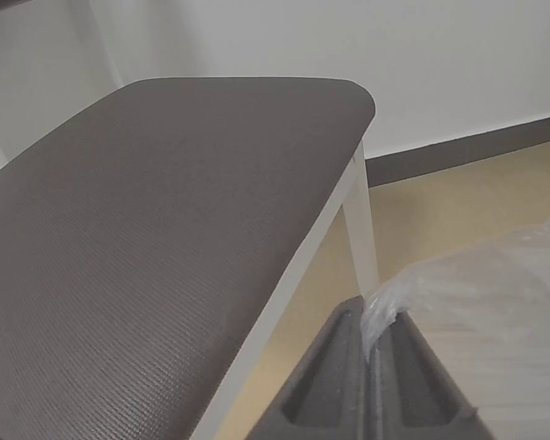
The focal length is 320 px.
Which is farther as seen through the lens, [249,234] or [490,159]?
[490,159]

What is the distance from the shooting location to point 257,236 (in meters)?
0.162

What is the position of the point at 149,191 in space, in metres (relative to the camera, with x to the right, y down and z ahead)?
(-0.081, -0.016, 0.207)

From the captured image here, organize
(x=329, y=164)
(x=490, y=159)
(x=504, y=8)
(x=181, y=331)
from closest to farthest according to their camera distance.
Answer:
(x=181, y=331), (x=329, y=164), (x=504, y=8), (x=490, y=159)

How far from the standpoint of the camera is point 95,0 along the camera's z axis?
1.205 ft

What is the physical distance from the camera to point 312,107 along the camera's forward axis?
0.785ft

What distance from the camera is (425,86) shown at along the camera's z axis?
0.590 m

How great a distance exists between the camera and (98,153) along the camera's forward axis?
10.79 inches

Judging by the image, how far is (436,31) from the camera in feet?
1.640

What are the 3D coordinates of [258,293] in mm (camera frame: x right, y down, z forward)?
(-8, 33, 151)

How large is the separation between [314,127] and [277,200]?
7.2 centimetres

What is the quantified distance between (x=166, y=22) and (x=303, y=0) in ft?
0.835

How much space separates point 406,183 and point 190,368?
74.8 centimetres

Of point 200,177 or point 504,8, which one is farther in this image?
point 504,8

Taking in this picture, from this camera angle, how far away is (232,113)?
0.880 feet

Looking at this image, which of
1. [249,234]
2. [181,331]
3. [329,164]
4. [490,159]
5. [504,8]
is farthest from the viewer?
[490,159]

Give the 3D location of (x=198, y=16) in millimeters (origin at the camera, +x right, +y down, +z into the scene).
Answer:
(-157, -351, 508)

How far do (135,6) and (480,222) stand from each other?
32.38 inches

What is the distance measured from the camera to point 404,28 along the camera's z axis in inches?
19.70

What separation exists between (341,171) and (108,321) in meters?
0.160

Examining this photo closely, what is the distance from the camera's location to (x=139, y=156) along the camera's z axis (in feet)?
0.816

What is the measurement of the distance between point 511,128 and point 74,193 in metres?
0.898

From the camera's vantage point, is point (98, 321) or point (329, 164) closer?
point (98, 321)
